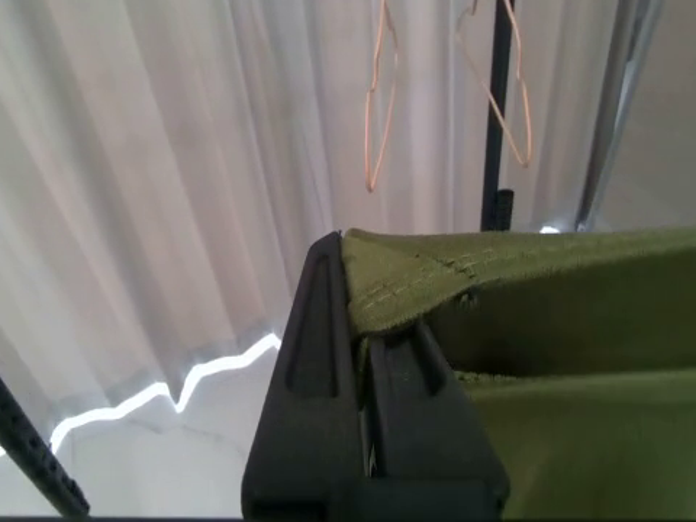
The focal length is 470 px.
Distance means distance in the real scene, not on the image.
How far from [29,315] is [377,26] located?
43.59 inches

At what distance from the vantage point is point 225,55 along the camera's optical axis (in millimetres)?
1030

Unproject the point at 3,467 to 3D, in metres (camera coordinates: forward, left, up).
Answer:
(1.188, 0.927, -0.559)

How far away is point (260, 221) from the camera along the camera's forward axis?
125.6 centimetres

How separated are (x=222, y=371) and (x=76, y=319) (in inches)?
17.82

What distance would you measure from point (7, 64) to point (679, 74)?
1608 mm

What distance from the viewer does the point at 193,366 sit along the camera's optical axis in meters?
1.377

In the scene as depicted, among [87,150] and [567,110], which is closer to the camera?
[87,150]

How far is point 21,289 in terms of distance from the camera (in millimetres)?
1051

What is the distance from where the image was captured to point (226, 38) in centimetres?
101.4

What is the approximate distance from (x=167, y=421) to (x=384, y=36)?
1180mm

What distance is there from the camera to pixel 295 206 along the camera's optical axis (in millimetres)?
1288

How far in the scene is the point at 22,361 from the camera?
1.139 m

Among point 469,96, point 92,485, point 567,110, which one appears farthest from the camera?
point 567,110

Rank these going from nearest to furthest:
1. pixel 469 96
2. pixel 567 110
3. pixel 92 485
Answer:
pixel 92 485
pixel 469 96
pixel 567 110

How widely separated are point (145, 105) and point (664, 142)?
1397 millimetres

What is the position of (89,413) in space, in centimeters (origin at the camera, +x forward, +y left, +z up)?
(128.9, 73.8, -43.9)

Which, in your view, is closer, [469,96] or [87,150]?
[87,150]

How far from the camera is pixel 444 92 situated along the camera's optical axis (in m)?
1.340

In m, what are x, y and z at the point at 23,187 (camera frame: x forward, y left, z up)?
(0.959, 0.697, 0.159)

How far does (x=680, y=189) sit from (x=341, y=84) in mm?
1004

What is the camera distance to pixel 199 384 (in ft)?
4.533

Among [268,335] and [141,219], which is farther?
[268,335]
